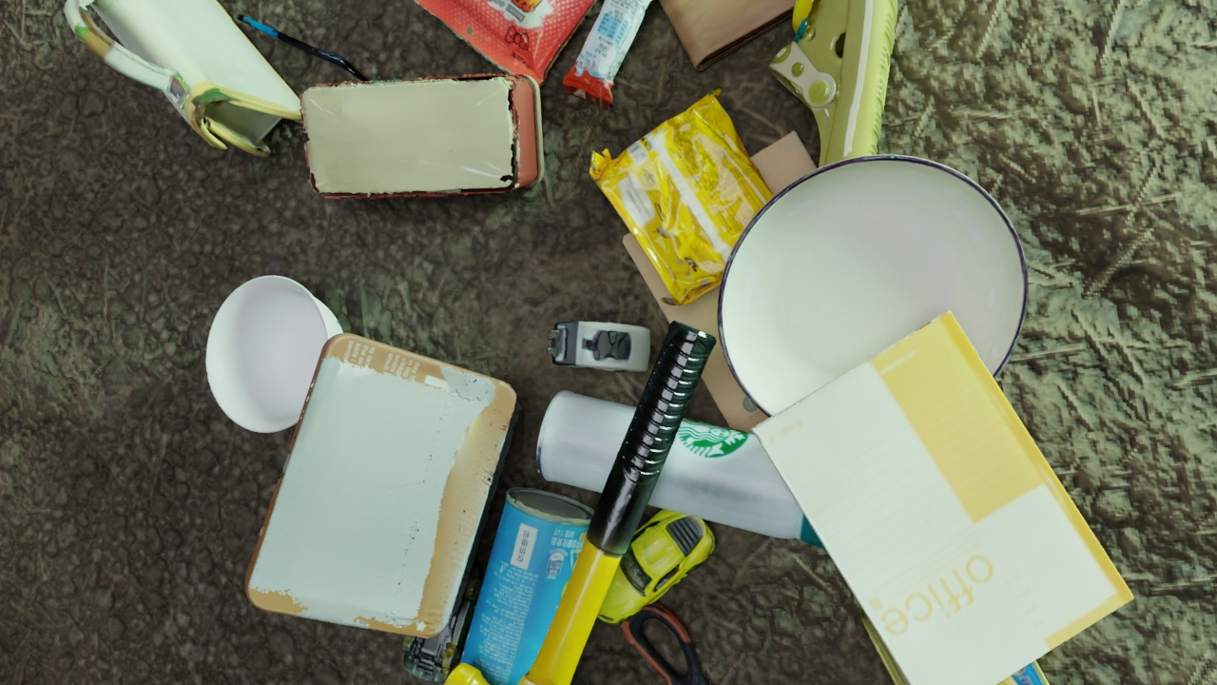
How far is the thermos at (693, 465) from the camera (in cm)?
59.5
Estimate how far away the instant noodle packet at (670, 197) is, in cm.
61.1
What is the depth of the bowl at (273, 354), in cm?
68.1
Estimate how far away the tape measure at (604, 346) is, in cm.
62.2
